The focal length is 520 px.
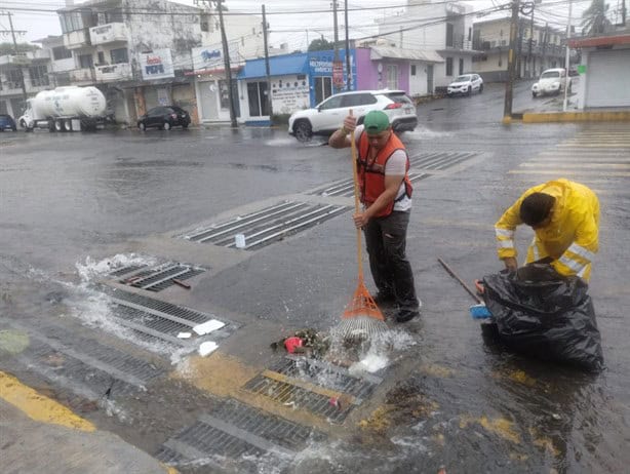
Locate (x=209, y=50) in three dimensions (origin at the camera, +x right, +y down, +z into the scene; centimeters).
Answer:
(-688, -1218, 3403)

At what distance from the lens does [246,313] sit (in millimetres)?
4539

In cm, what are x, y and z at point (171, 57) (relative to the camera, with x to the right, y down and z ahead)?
(-1017, -1273, 3697)

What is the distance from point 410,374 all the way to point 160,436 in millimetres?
1594

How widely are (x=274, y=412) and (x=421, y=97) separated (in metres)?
37.3

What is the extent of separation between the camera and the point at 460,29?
44.1 metres

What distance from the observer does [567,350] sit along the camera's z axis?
3.23 metres

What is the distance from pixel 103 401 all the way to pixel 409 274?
7.96 ft

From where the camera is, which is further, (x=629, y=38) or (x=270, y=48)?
(x=270, y=48)

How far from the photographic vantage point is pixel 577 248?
10.2 feet

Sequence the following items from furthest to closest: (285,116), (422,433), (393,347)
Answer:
(285,116), (393,347), (422,433)

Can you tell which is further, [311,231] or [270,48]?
[270,48]

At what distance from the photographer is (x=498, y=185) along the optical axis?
8883 mm

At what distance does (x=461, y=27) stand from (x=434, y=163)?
37.7 meters

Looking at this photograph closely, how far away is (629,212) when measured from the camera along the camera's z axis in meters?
6.85

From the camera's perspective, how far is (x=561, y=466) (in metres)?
2.55

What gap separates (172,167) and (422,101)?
1077 inches

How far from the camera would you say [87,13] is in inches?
1654

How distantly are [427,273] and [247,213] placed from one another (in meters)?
3.63

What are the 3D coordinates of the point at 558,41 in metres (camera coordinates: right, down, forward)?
(31.19, -25.01, 66.56)

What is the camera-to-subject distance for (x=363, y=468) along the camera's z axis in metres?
2.61

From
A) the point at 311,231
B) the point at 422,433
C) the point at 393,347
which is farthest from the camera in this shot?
the point at 311,231

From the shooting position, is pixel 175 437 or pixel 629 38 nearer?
pixel 175 437
